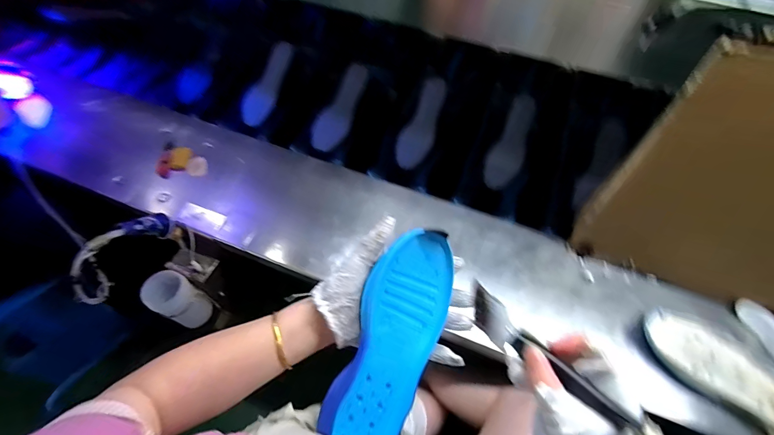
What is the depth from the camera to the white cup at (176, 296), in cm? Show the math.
Edge pixels: (144, 281), (212, 315)
Real size across the line of sight ≈ 14.3 cm
Size in the image = sqrt((212 - 144)^2 + (315 - 281)^2) = 76 px
Focal length ≈ 370 px
Depth = focal length * real size / size in the image = 370 * 14.3 / 76 = 69.6 cm
